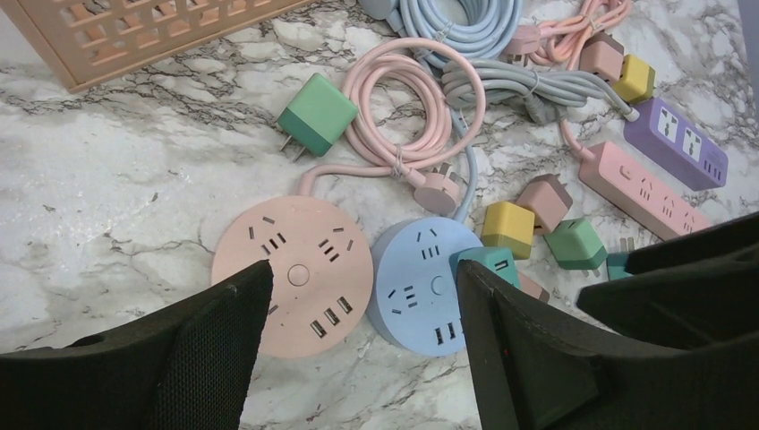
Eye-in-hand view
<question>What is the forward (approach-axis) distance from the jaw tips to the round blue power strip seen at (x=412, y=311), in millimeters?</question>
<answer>The fingertips would draw even with the round blue power strip seen at (x=412, y=311) after a forward move of 52 millimeters.</answer>
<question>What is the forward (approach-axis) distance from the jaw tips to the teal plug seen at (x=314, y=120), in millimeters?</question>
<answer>The fingertips would draw even with the teal plug seen at (x=314, y=120) after a forward move of 144 millimeters.</answer>
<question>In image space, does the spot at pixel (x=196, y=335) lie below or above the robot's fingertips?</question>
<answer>In the picture, the spot at pixel (x=196, y=335) is below the robot's fingertips.</answer>
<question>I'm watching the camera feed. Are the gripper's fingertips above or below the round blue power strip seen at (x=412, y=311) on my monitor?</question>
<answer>The gripper's fingertips appear above the round blue power strip seen at (x=412, y=311) in the 2D image.</answer>
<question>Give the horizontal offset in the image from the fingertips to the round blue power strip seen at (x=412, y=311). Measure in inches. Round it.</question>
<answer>The arm's lateral step to align the jaws with the round blue power strip seen at (x=412, y=311) is 1 inch right.</answer>
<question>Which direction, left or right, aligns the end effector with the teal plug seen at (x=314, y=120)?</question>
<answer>The lateral correction needed for the teal plug seen at (x=314, y=120) is to the left.</answer>
